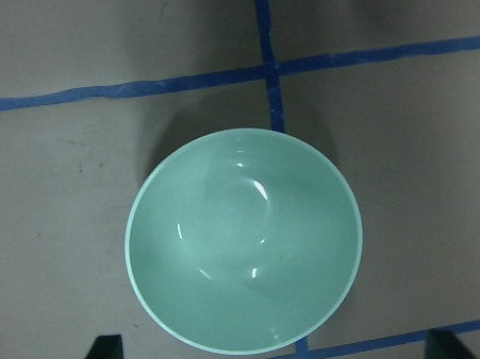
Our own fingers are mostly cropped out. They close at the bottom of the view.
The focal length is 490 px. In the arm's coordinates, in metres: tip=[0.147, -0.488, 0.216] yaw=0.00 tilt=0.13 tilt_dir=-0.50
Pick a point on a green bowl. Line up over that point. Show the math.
Green bowl: at (245, 227)
Where the gripper would land: (219, 196)
Error right in the picture ≈ 0.019 m
Error up in the picture ≈ -0.025 m
Picture right, in the arm's axes = (cos(yaw), sin(yaw)) = (cos(0.00), sin(0.00)) = (1.000, 0.000)
Picture up, in the arm's axes = (-sin(yaw), cos(yaw)) = (0.000, 1.000)
Move = error right * picture right + error up * picture up = 0.019 * (1.000, 0.000) + (-0.025) * (0.000, 1.000) = (0.019, -0.025) m
New position = tip + move = (0.147, -0.488) + (0.019, -0.025) = (0.166, -0.513) m
Length of the move = sqrt(0.019^2 + (-0.025)^2) = 0.031 m
Lined up to begin with (within 0.02 m)? 0.031 >= 0.02, so no
